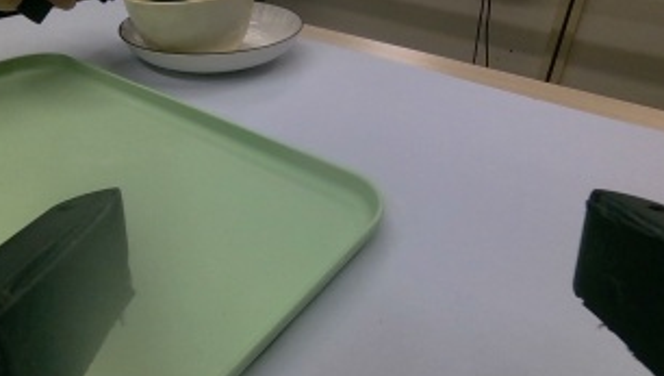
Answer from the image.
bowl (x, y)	(187, 9)
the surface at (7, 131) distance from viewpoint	32.1 cm
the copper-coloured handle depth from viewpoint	copper-coloured handle not visible
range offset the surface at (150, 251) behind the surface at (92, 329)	15.8 cm
